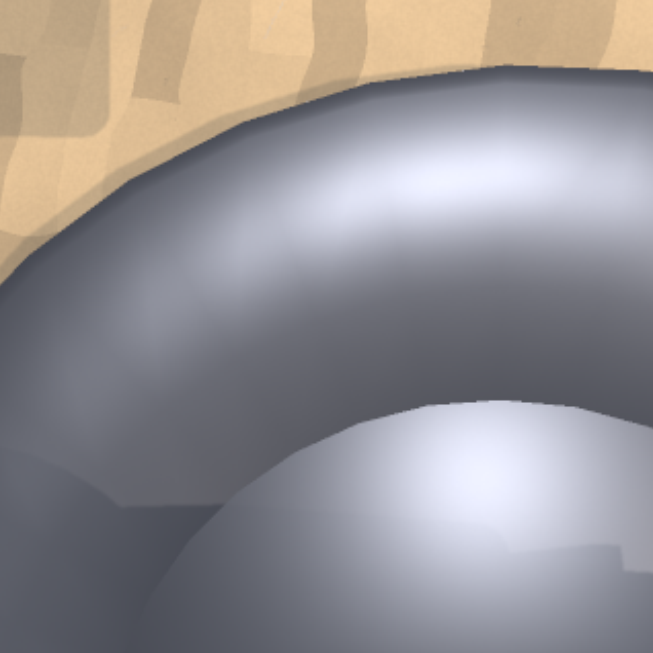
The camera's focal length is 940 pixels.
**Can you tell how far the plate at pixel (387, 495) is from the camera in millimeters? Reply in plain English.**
It's about 161 mm away.

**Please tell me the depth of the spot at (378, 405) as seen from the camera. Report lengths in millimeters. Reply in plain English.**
I'd estimate 162 mm.

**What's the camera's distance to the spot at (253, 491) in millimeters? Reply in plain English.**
Its depth is about 165 mm.

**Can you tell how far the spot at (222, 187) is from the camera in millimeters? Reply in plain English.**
I'd say 158 mm.

